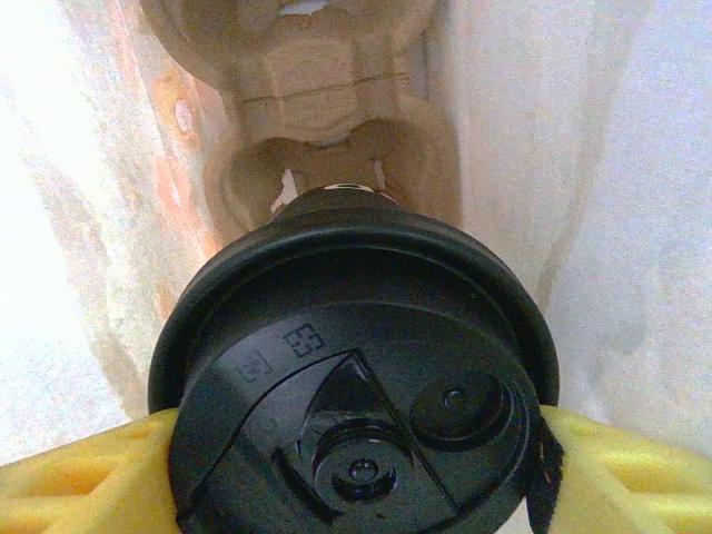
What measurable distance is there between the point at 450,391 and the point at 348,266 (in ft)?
0.107

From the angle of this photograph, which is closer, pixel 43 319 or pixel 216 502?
pixel 216 502

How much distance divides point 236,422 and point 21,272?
22.5cm

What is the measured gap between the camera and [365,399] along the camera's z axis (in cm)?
8.4

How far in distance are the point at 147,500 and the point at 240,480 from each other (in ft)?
0.059

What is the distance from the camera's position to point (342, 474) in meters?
0.084

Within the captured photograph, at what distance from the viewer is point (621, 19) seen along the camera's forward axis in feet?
0.643

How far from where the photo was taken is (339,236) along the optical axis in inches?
3.48

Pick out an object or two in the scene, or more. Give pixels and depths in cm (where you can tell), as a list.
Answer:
- brown pulp cup carrier [323, 99]
- takeout coffee [356, 401]: 8.4 cm

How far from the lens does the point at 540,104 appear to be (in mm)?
215

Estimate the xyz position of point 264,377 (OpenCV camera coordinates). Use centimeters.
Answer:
(-1.6, 2.1, 8.2)

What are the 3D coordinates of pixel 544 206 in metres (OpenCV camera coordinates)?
(0.108, -0.035, 0.243)

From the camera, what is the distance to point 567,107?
216mm

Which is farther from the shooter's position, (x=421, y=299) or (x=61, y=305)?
(x=61, y=305)

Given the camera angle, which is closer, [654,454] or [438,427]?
[654,454]

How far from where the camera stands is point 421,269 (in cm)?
9.0

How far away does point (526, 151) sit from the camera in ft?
0.745

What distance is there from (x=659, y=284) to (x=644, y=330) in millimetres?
31
